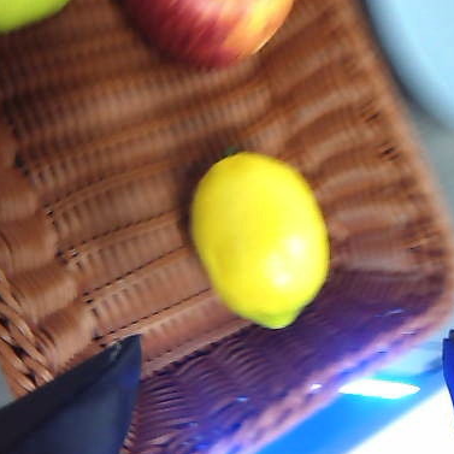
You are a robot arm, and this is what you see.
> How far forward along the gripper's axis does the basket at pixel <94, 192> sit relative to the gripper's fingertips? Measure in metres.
0.130 m
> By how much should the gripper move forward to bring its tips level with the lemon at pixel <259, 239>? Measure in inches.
3.8 in
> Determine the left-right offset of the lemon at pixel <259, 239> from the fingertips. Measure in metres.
left 0.014 m
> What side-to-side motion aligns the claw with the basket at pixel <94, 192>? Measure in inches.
left 3.6 in
